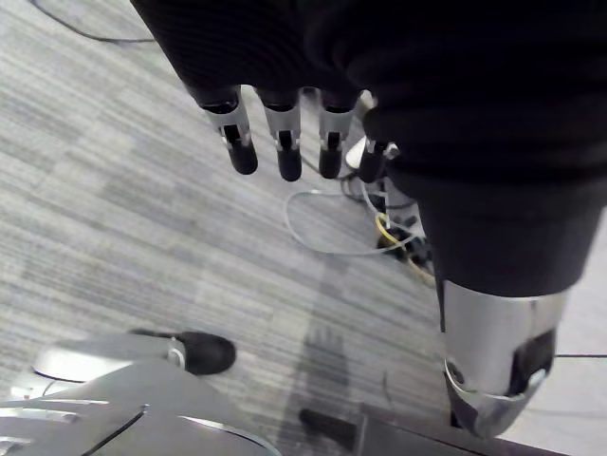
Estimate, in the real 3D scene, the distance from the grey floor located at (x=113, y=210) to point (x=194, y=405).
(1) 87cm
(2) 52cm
(2)
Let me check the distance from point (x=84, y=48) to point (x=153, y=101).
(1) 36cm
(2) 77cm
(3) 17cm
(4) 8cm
(3)
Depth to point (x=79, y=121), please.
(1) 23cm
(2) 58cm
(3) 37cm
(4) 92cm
(2)
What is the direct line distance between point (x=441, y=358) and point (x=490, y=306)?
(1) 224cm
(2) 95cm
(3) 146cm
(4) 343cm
(2)
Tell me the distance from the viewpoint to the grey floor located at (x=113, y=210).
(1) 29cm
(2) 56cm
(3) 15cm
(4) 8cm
(2)
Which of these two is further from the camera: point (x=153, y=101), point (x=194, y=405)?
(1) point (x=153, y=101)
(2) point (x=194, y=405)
(1)
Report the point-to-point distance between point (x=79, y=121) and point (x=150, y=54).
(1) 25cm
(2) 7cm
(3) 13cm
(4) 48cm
(1)
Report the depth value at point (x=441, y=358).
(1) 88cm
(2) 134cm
(1)
